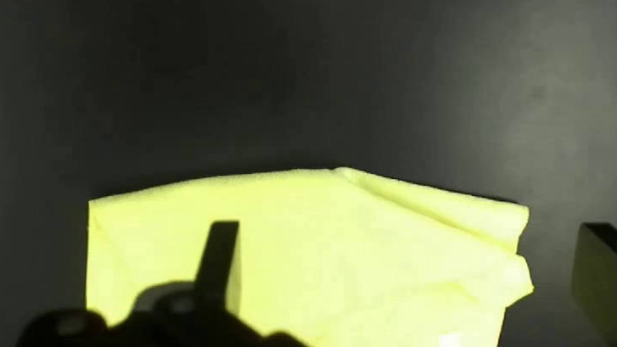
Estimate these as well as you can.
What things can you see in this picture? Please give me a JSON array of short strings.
["cloth", "dark flat surface", "gripper fingers"]
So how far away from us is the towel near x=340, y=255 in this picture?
53.4cm
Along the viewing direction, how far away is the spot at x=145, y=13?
46.7cm
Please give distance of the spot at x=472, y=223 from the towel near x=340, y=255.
11.6cm
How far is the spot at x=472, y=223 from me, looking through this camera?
53.8cm
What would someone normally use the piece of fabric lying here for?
Wiping or drying things
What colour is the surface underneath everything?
Dark grey, nearly black
